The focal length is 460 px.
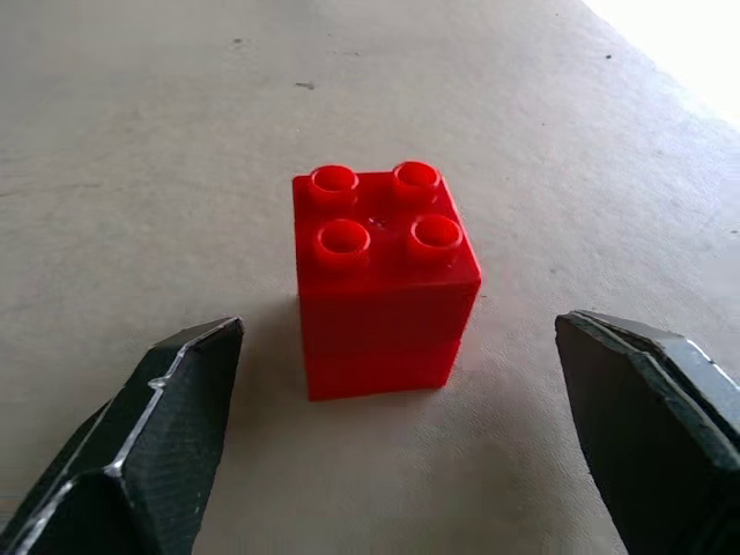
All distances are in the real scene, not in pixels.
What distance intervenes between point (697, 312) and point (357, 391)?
0.312 ft

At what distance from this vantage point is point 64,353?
106mm

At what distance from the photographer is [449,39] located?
0.738ft

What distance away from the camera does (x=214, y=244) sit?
0.13 m

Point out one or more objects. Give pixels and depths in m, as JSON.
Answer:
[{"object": "red cube", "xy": [382, 276], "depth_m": 0.078}]

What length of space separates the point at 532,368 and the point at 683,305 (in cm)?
5.2

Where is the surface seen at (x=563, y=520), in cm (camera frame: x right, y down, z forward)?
(3.8, 4.6, 8.6)

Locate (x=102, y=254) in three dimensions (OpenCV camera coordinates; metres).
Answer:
(-0.072, -0.006, 0.126)

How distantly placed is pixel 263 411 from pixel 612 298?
3.78 inches

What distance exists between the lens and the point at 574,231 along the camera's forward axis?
14.1 centimetres

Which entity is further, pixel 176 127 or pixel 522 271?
pixel 176 127

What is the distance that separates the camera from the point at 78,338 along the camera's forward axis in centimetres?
10.9

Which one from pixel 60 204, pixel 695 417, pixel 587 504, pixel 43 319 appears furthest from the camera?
pixel 60 204

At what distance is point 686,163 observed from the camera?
167mm

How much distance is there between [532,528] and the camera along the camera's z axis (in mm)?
85

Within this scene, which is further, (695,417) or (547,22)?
(547,22)

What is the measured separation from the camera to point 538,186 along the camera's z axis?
155 millimetres

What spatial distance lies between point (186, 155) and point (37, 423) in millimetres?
96
